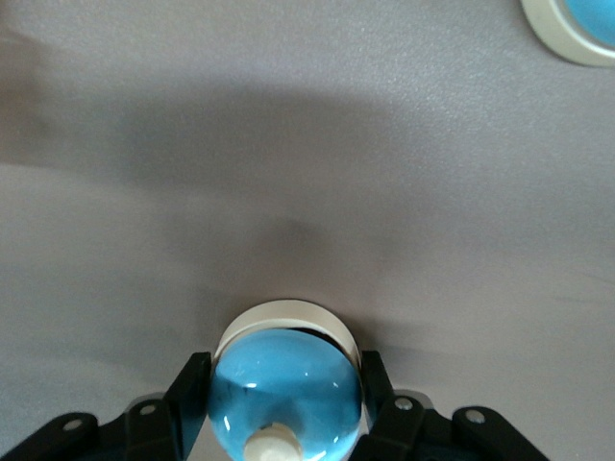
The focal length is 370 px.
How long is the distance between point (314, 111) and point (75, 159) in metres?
0.09

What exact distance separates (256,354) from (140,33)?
11.4cm

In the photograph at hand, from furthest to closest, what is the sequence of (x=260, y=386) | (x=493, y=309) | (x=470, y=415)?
(x=493, y=309) > (x=260, y=386) > (x=470, y=415)

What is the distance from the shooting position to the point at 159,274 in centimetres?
14.7

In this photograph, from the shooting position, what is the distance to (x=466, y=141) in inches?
4.95

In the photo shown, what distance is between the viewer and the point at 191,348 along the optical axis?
0.16 m

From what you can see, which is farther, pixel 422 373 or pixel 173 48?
pixel 422 373

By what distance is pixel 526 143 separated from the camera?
125 mm

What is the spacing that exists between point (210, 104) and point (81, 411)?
154 mm

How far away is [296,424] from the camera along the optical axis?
12.2 cm

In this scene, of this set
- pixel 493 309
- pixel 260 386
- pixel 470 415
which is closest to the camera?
pixel 470 415

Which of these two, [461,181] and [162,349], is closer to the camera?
[461,181]

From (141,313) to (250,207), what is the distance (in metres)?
0.07

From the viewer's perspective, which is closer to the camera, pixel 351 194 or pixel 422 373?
pixel 351 194

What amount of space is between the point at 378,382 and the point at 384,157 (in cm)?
7.8

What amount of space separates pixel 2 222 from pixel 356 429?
15.6 cm

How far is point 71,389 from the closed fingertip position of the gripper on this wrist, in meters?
0.10

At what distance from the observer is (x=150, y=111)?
5.04 inches

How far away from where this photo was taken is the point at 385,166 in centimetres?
13.0

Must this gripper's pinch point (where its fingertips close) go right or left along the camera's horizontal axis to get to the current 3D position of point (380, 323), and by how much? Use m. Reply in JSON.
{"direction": "right", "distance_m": 0.039}

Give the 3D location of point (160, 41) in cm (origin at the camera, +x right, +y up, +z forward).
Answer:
(-4.9, 6.2, 12.1)

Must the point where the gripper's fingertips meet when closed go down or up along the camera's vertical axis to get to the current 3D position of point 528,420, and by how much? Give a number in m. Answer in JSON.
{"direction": "down", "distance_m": 0.022}

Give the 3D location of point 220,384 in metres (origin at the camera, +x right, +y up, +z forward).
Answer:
(-0.031, -0.054, 0.130)

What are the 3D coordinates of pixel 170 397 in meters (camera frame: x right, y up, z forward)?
(-0.045, -0.054, 0.120)

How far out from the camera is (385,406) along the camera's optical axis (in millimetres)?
111

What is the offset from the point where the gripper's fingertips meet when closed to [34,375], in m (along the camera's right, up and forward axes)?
(-0.114, -0.005, 0.003)

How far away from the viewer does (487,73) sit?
0.12m
